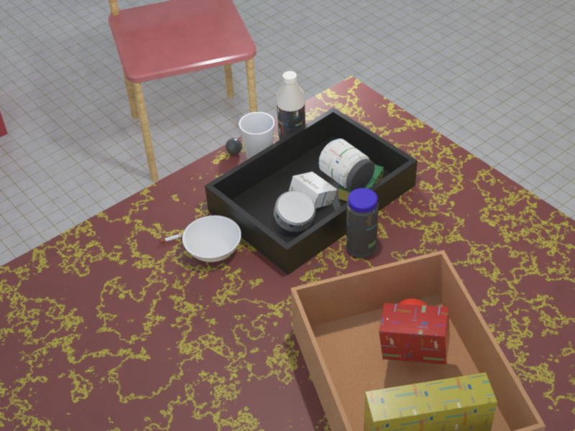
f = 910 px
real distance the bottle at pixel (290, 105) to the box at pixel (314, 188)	0.2 m
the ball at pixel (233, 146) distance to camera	2.1 m
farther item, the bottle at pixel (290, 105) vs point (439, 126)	Point (439, 126)
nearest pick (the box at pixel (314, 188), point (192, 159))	The box at pixel (314, 188)
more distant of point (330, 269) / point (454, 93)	Point (454, 93)
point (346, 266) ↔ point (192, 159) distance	1.6 m
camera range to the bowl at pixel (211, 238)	1.9 m
